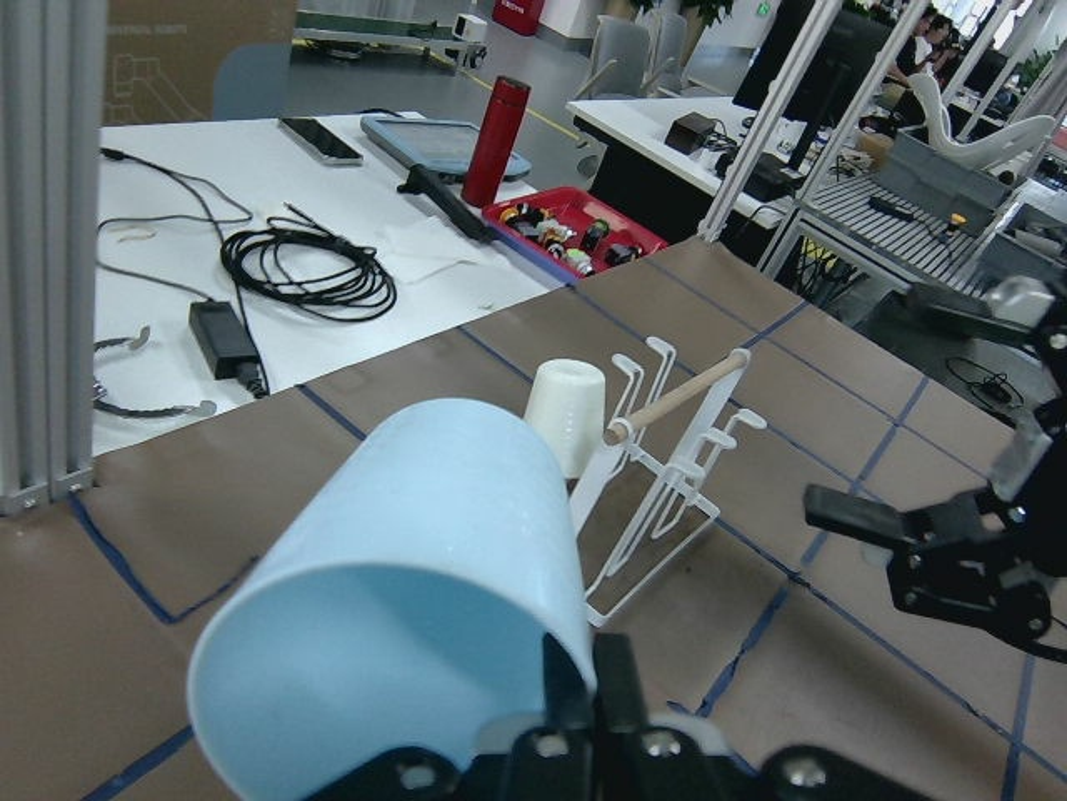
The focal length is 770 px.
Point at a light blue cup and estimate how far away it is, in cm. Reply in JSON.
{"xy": [387, 629], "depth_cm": 18.8}
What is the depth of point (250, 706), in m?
0.159
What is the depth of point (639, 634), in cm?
65.6
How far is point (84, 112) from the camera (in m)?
0.421
